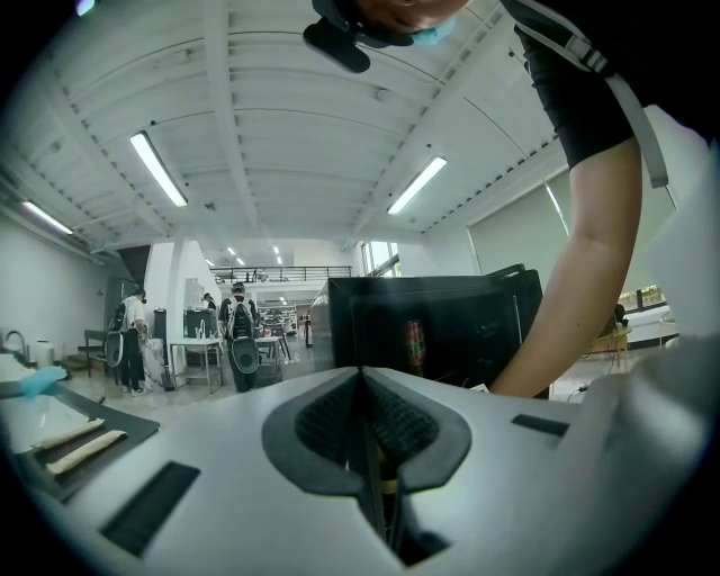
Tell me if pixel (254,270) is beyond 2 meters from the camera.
Yes
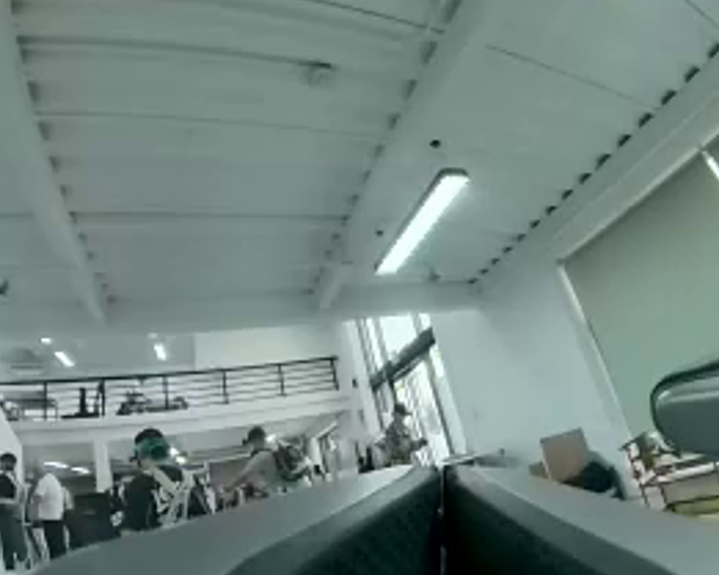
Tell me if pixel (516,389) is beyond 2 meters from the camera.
Yes
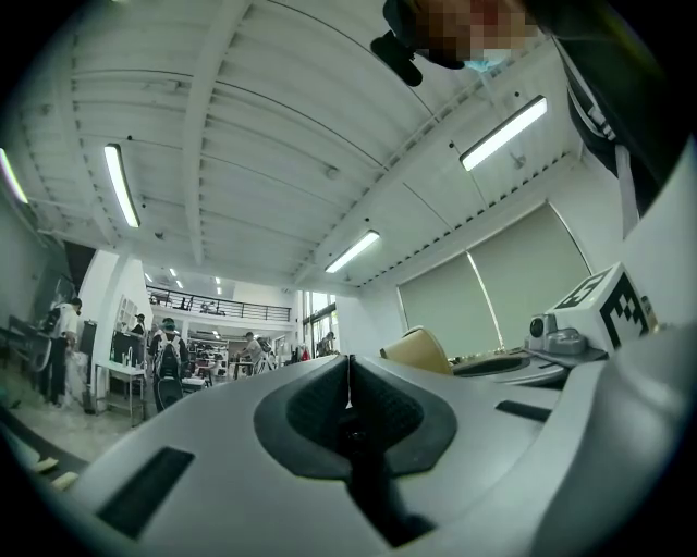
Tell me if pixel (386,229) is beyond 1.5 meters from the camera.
Yes
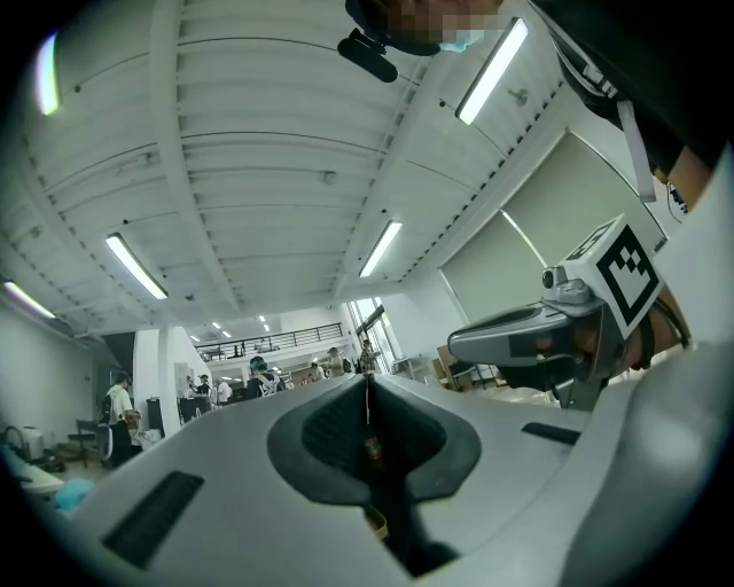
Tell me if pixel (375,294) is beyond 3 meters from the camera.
Yes
